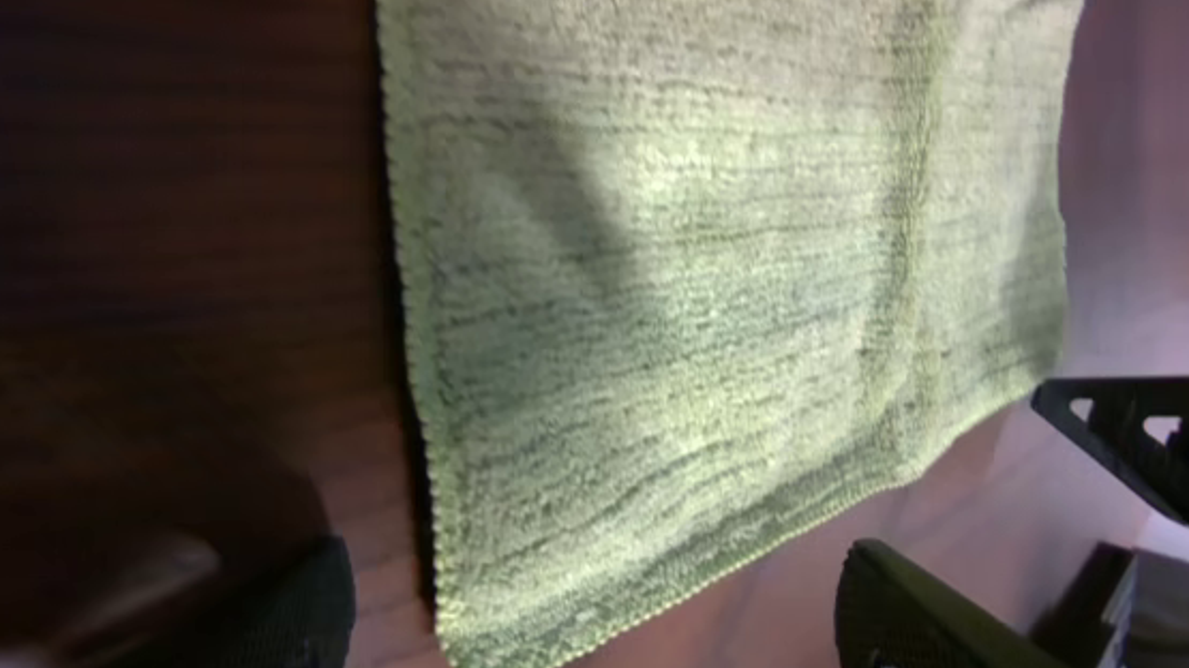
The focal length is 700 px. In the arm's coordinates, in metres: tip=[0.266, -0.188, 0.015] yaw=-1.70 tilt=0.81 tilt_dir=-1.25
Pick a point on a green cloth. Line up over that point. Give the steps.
Green cloth: pixel (723, 129)
Going straight down, the gripper lands at: (483, 519)
Error right in the picture ~ 0.060 m
Error up in the picture ~ 0.067 m
Picture right, in the arm's axes = (cos(yaw), sin(yaw)) = (cos(-1.70), sin(-1.70)) = (-0.129, -0.992)
Picture up, in the arm's axes = (-sin(yaw), cos(yaw)) = (0.992, -0.129)
Move = error right * picture right + error up * picture up = 0.060 * (-0.129, -0.992) + 0.067 * (0.992, -0.129) = (0.059, -0.068) m
Target = tip + move = (0.266, -0.188) + (0.059, -0.068) = (0.325, -0.256) m
Distance to move = sqrt(0.059**2 + (-0.068)**2) = 0.090 m
Lined up to begin with (within 0.02 m)? 0.090 >= 0.02, so no
